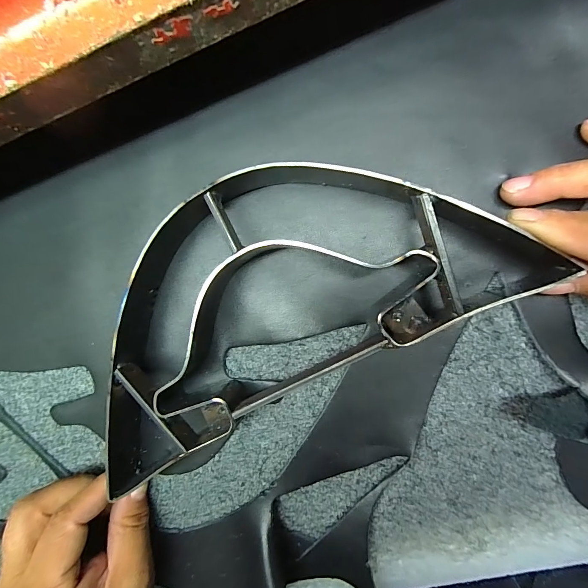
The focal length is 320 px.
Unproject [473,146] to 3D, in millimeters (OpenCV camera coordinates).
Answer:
(98, -79, 179)

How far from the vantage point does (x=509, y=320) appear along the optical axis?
18.4cm

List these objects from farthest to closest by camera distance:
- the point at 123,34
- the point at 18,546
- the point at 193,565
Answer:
the point at 193,565
the point at 18,546
the point at 123,34

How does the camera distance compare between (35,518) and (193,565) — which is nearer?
(35,518)

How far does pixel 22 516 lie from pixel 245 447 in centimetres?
12.3

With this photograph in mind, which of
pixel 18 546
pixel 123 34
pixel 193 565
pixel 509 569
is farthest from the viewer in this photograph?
pixel 193 565

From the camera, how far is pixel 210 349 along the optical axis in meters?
0.205

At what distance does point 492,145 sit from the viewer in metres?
0.178

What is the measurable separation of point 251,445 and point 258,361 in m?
0.056

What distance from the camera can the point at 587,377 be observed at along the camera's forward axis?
0.169 m

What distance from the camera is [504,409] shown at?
186mm

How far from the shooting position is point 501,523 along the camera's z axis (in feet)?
0.622

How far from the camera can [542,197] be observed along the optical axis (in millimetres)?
163

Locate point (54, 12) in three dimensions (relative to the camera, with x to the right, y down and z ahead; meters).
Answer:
(-0.093, -0.109, 0.130)

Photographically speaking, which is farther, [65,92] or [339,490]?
[339,490]

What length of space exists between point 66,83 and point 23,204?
108mm

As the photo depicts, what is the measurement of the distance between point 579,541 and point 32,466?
35.5 cm

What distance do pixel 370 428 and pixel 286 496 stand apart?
73mm

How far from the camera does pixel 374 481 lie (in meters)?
0.197

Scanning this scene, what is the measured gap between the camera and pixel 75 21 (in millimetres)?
131

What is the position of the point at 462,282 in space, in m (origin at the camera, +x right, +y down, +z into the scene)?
(0.095, -0.006, 0.184)

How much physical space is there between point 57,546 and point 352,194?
9.81 inches
